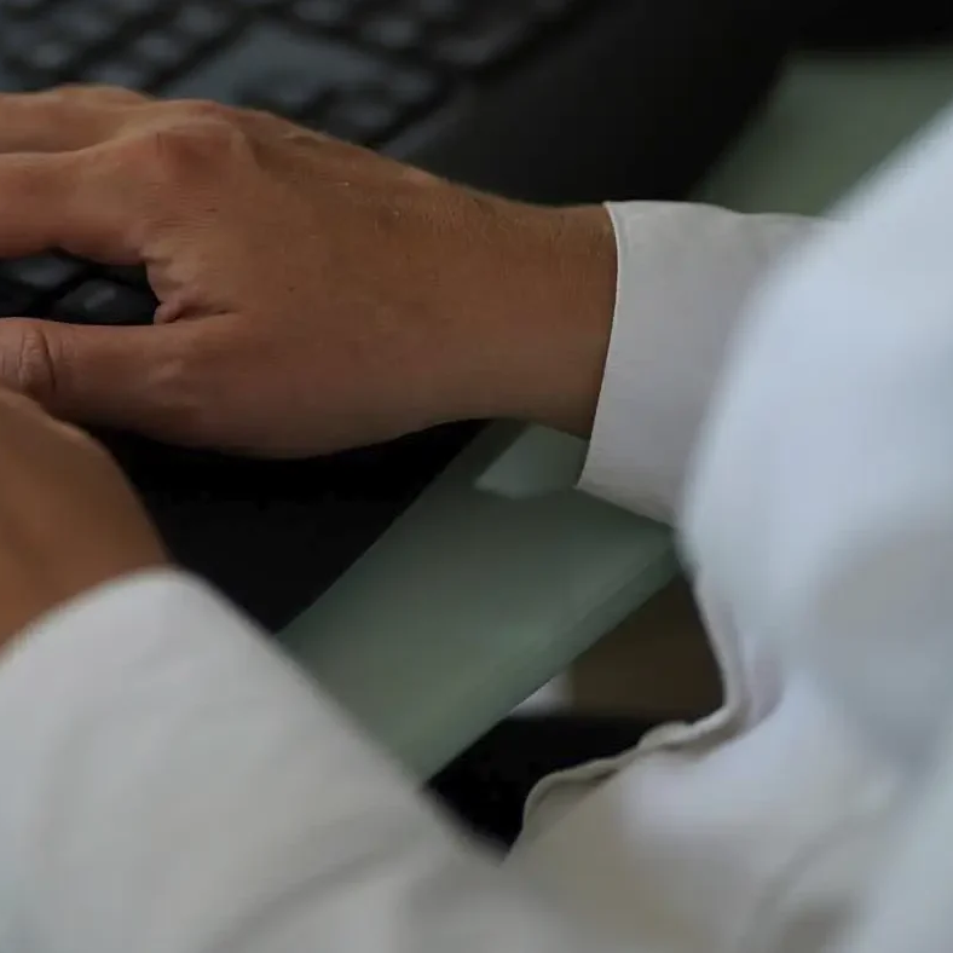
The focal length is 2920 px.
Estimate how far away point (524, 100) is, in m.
0.779
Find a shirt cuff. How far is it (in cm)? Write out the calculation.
Position in the image: (673, 340)
Opposite edges: (621, 506), (716, 207)
Span in the image = √((716 − 621)² + (506 − 207)²) = 314 px
Real span ≈ 7.5 cm
Distance = focal length × real span / span in the image = 2920 × 7.5 / 314 = 69.7 cm
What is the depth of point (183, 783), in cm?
55.6
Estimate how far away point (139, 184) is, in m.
0.698
